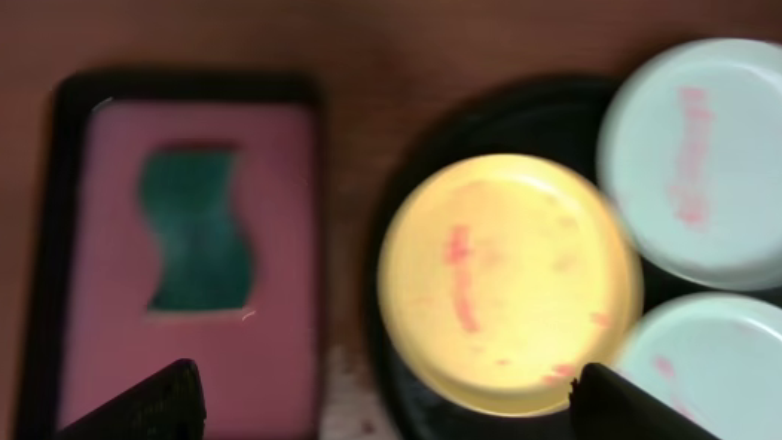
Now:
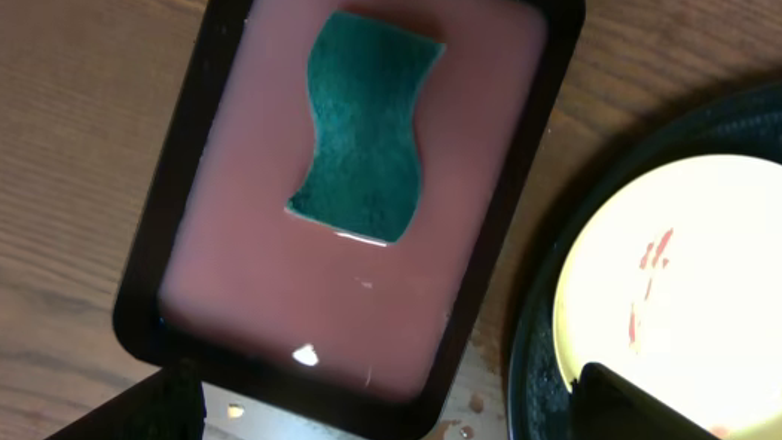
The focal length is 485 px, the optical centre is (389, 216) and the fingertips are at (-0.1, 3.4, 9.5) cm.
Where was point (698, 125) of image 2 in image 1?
[443, 146]
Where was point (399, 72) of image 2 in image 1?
[207, 181]
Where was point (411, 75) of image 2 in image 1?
[217, 181]
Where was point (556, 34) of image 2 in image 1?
[319, 119]
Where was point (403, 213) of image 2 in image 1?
[240, 282]
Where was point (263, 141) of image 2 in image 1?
[121, 268]
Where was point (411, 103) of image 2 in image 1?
[223, 201]
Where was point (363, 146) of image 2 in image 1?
[195, 244]
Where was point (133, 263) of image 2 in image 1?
[24, 404]
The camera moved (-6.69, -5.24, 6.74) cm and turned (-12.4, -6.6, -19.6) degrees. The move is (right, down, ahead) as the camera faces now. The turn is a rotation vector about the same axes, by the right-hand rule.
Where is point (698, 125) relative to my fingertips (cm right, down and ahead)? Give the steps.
Same point in image 1: (443, 146)
Lens distortion: small
Corrected for the turn = (443, 146) rotated by (12.4, 6.6, 19.6) degrees = (545, 67)
Parallax in x = 545 - 698 = -153 px
Pixels from centre = 545 - 389 = 156 px
Depth = (focal length · move right - pixels from centre · move ahead) / parallax = (485 · (-6.69) - 156 · 6.74) / (-153) = (-3244.65 - 1051.44) / (-153) = -4296.09 / (-153) = 28.1 cm
Right of the camera ≈ 18.1 cm
Down from the camera ≈ -5.3 cm
Offset = (right, down, depth) - fingertips = (18.1, -5.3, 28.1) - (-0.1, 3.4, 9.5) = (18.2, -8.7, 18.6) cm
Between the fingers? no
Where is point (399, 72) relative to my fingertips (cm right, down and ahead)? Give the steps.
Same point in image 1: (207, 181)
Lens distortion: small
Corrected for the turn = (207, 181) rotated by (12.4, 6.6, 19.6) degrees = (300, 25)
Parallax in x = 300 - 399 = -99 px
Pixels from centre = 300 - 389 = -89 px
Depth = (focal length · move right - pixels from centre · move ahead) / parallax = (485 · (-6.69) - (-89) · 6.74) / (-99) = (-3244.65 - (-599.86)) / (-99) = -2644.79 / (-99) = 26.7 cm
Right of the camera = (x - centre x) · depth / focal length = (399 - 389) · 26.7 / 485 = 0.6 cm
Down from the camera = (y - centre y) · depth / focal length = (72 - 216) · 26.7 / 485 = -7.9 cm
Offset = (right, down, depth) - fingertips = (0.6, -7.9, 26.7) - (-0.1, 3.4, 9.5) = (0.7, -11.3, 17.2) cm
Between the fingers? no
